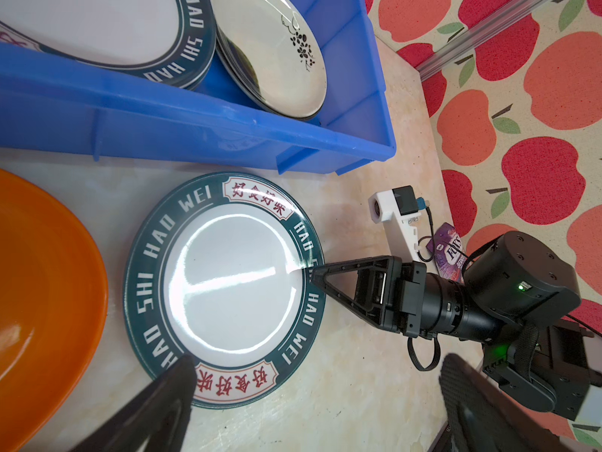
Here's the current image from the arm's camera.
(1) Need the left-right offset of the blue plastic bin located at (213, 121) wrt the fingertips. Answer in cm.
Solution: 5.8 cm left
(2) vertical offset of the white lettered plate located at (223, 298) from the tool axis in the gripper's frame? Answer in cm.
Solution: 6.5 cm down
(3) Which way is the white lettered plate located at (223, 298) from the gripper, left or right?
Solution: left
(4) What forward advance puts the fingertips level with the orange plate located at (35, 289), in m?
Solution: ~0.052 m
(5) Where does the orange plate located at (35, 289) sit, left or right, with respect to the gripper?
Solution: left
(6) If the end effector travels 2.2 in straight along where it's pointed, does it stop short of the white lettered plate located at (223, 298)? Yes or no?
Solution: yes
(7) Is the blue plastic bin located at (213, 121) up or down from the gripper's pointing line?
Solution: up
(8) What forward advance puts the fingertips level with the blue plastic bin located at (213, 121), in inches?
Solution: ~3.5 in
